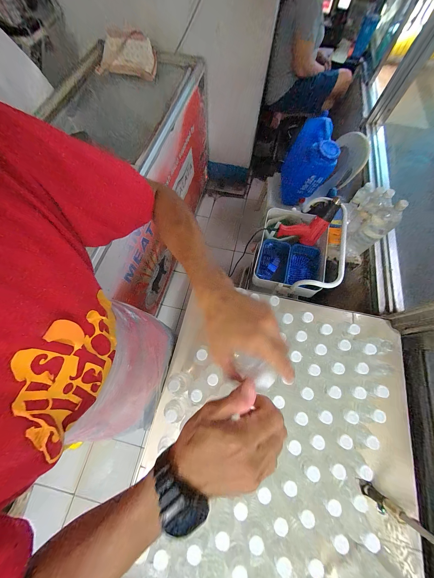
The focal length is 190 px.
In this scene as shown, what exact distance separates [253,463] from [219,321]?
0.140m

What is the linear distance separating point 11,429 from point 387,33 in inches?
115.24

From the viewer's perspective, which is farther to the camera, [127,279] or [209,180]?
[209,180]

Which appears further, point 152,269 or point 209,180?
point 209,180

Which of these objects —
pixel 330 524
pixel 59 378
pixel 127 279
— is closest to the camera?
pixel 59 378

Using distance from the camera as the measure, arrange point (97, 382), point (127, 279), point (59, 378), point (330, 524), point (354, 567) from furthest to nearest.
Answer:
point (127, 279) → point (354, 567) → point (330, 524) → point (97, 382) → point (59, 378)

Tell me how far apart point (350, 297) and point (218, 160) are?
1885 millimetres

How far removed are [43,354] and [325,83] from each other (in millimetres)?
2449

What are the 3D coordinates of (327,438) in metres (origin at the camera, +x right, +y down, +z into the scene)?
(0.262, 0.354, 0.459)

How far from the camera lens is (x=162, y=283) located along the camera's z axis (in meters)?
1.388

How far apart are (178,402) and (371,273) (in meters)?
0.982

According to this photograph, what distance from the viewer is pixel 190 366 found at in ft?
2.115

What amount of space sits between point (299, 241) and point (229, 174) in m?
1.462

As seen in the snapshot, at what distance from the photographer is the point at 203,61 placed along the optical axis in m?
1.067

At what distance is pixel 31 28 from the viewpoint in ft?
3.135

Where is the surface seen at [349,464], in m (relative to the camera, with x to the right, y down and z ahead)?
(0.320, 0.426, 0.469)

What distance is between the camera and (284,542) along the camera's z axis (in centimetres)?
42.4

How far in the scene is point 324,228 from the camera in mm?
871

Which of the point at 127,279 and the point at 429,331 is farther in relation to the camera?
the point at 127,279

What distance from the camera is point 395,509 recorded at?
1.510ft

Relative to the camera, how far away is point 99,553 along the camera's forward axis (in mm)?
190

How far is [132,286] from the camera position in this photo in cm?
98.6

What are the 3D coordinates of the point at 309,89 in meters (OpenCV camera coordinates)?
(0.779, -1.677, 1.630)
